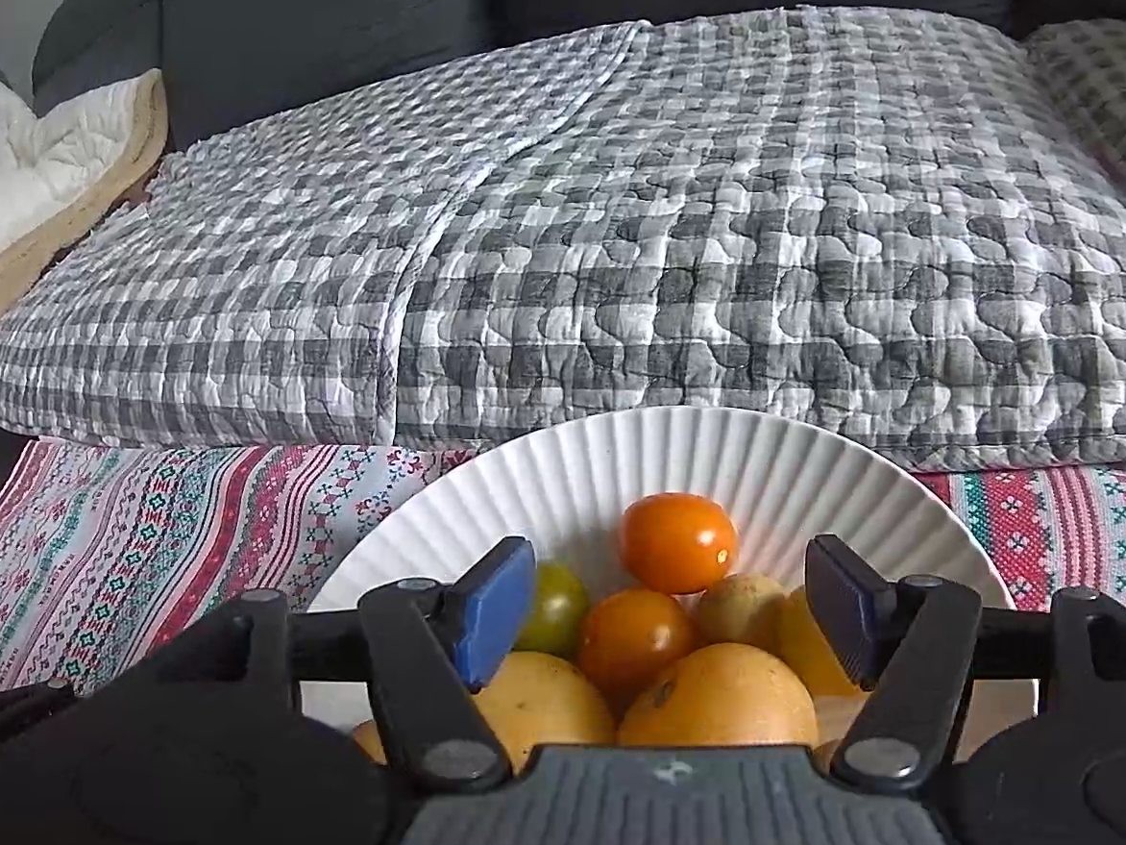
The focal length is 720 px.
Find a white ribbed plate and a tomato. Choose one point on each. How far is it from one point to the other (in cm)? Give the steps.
White ribbed plate: at (790, 484), depth ~ 21.4 cm
Tomato: at (677, 539), depth ~ 19.5 cm
Offset across the image ~ 3.7 cm
Depth offset = 21.4 - 19.5 = 1.9 cm
Total distance = sqrt(offset across the image**2 + depth offset**2) = sqrt(3.7**2 + 1.9**2) = 4.2 cm
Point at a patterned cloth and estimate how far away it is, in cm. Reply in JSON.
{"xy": [101, 553], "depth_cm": 29.5}
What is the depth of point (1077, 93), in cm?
44.8
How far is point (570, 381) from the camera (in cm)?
28.0
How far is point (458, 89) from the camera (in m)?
0.581
